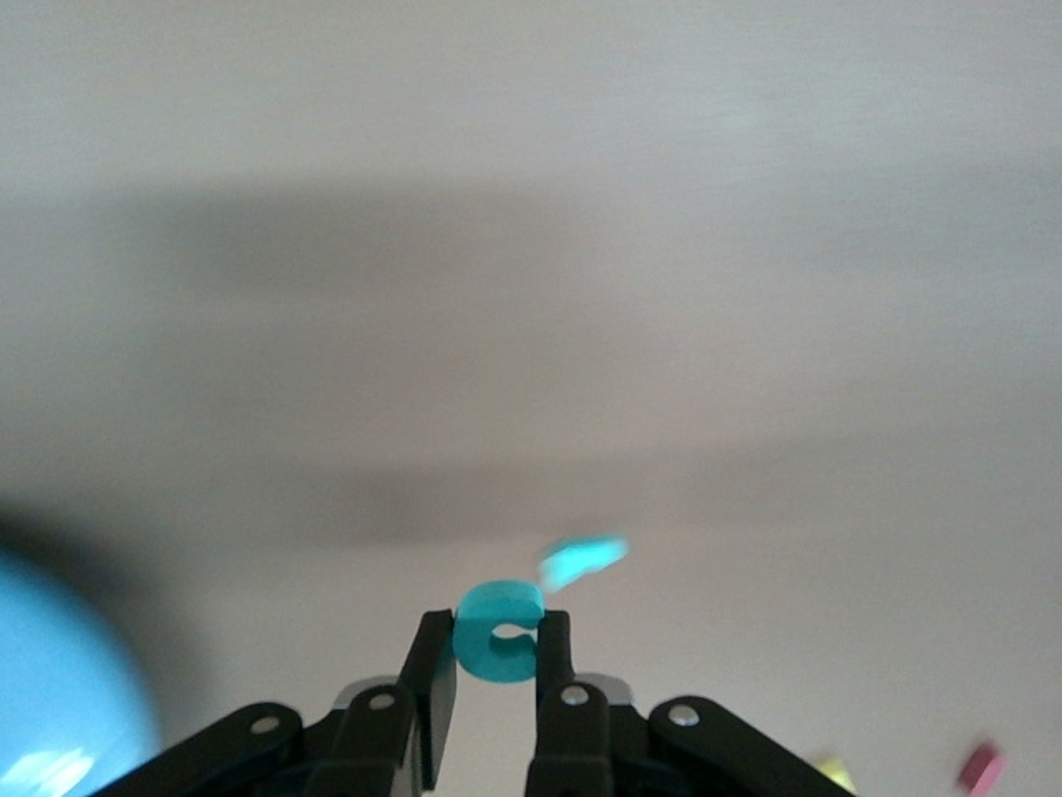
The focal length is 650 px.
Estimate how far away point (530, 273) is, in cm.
21.3
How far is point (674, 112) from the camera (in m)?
0.197
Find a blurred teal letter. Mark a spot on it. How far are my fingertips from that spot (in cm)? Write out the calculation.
Where the fingertips would meet: pixel (495, 648), depth: about 16.4 cm
Blurred teal letter: pixel (584, 560), depth: about 25.1 cm
Forward = object depth - fingertip depth = 25.1 - 16.4 = 8.7 cm
Right of the fingertips: about 2.9 cm
Down from the fingertips: about -0.2 cm
Distance = sqrt(forward^2 + right^2 + down^2) = sqrt(8.7^2 + 2.9^2 + (-0.2)^2) = 9.2 cm
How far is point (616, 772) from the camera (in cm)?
10.5
